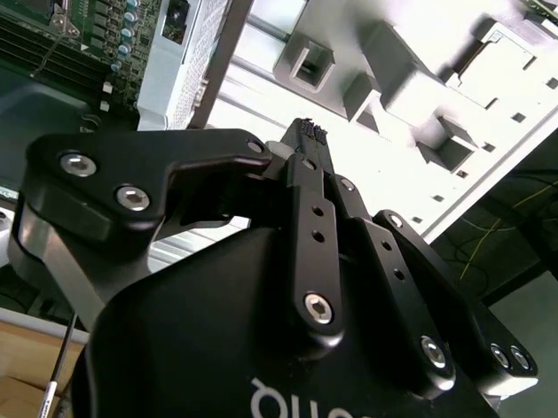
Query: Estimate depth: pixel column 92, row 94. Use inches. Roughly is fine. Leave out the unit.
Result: 13
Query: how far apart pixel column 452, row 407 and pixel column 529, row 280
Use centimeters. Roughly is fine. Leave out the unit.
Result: 198
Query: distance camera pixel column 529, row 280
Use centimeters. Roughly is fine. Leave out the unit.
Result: 166
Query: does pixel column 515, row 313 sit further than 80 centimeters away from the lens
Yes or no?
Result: yes
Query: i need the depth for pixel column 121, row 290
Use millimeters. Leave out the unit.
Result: 64
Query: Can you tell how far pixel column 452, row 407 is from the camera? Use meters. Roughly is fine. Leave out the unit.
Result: 0.08
